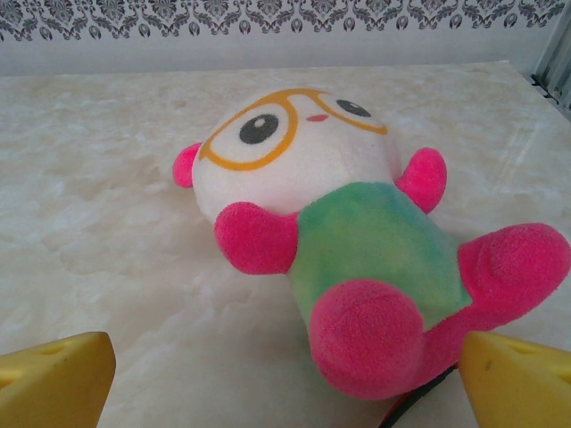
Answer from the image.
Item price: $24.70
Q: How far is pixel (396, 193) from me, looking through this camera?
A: 16.8 centimeters.
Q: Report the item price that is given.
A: The item price is $24.70.
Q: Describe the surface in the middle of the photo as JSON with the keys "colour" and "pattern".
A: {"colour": "cream", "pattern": "marbled"}
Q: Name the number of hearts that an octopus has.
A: An octopus has three hearts.
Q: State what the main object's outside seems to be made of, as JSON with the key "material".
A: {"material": "soft plush fabric"}
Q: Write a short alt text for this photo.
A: A plush toy with a white face, orange glasses and bright pink limbs lies on its back between two yellow gripper fingertips.
